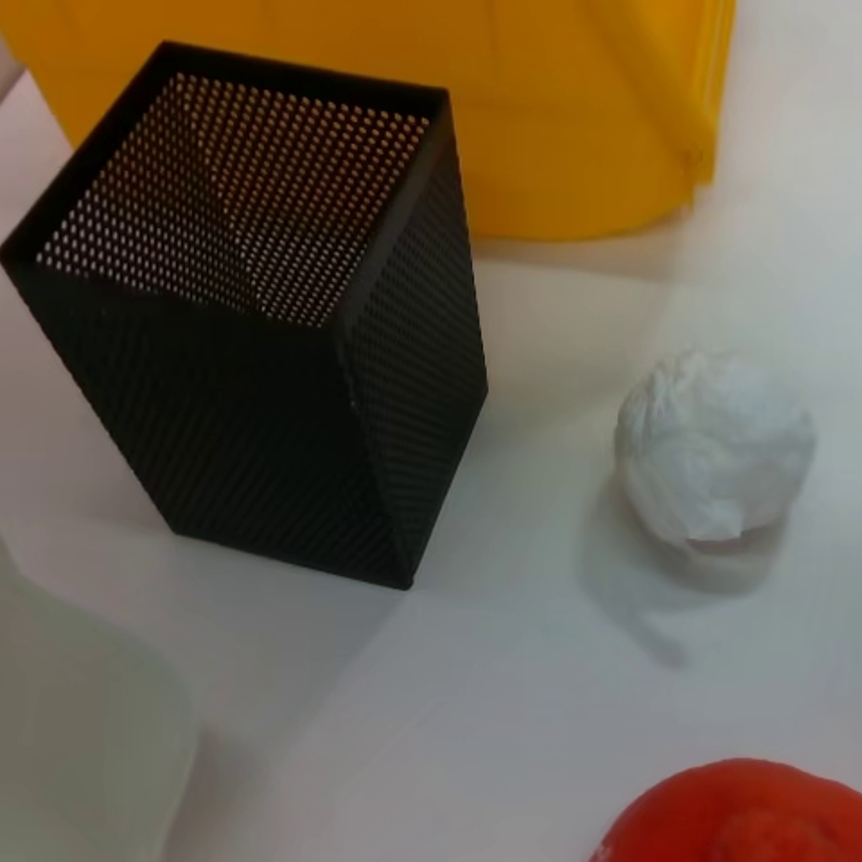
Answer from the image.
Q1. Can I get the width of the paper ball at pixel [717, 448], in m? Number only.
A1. 0.050

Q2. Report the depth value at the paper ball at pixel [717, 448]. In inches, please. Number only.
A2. 10.7

